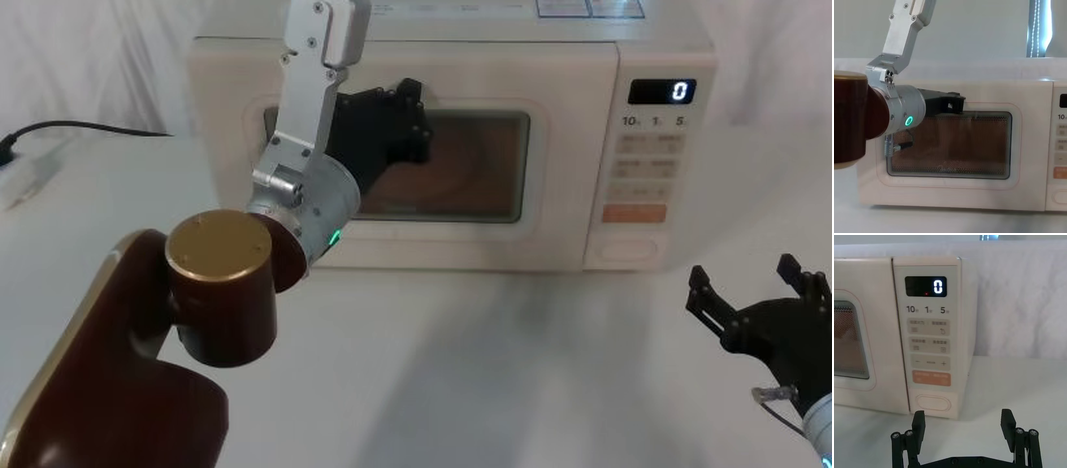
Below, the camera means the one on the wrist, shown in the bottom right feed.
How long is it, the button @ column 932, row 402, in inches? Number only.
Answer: 2.1
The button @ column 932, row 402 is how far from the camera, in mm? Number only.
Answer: 306
